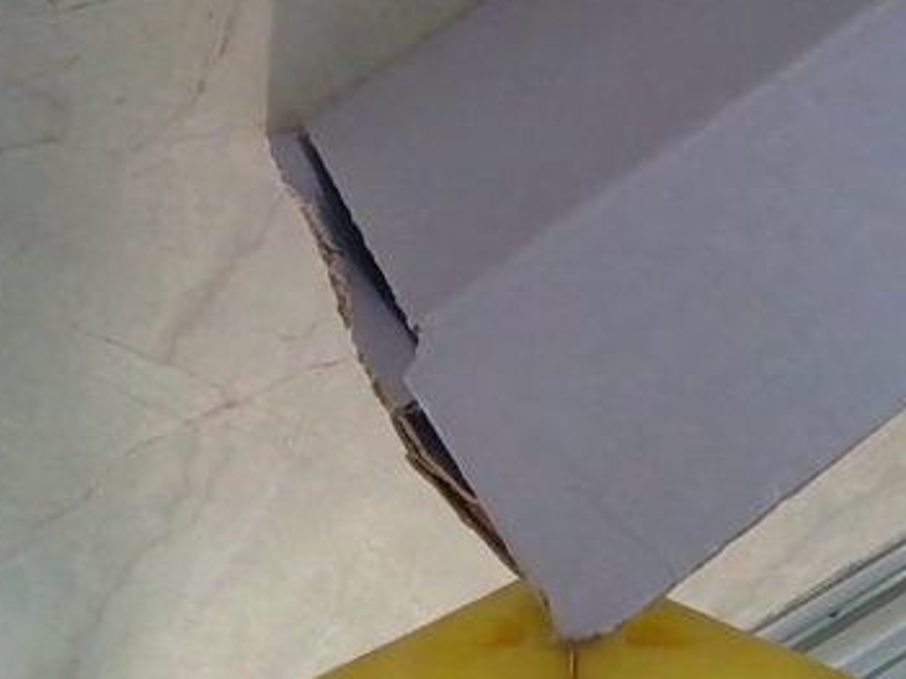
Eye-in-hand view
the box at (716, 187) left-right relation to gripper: right
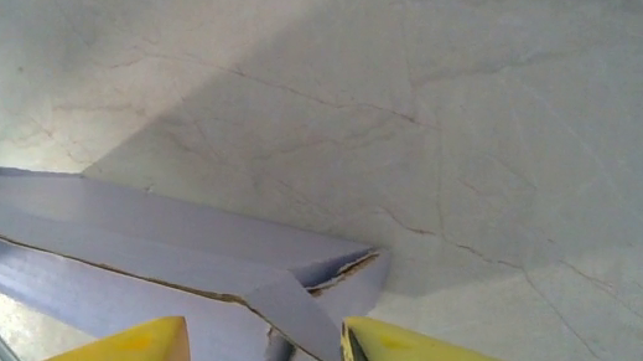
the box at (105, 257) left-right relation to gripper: left
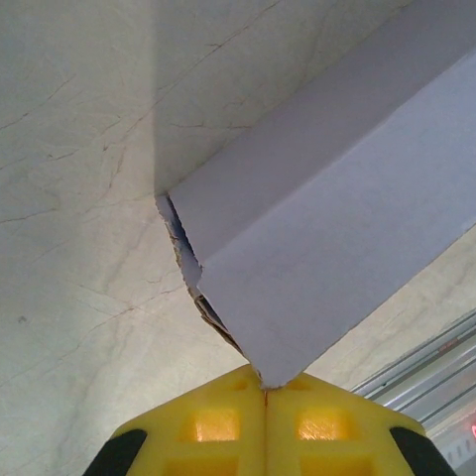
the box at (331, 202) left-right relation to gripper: right
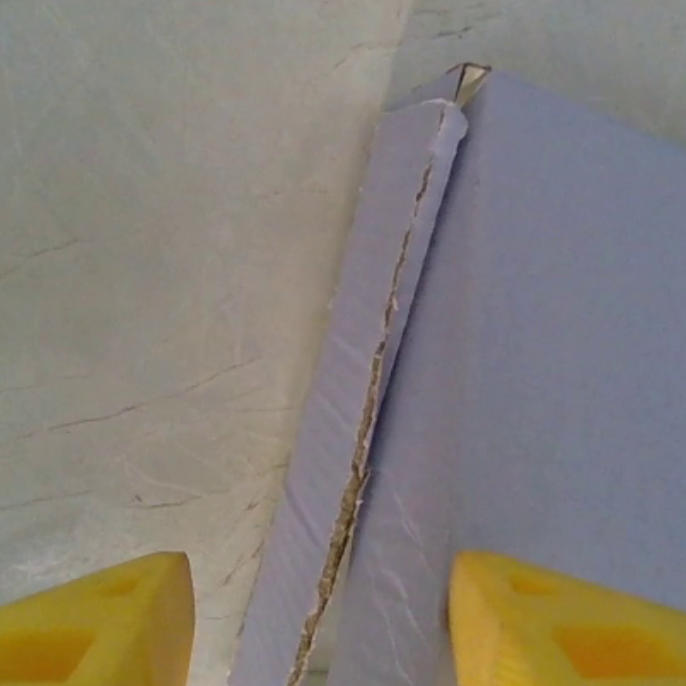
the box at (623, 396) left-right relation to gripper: right
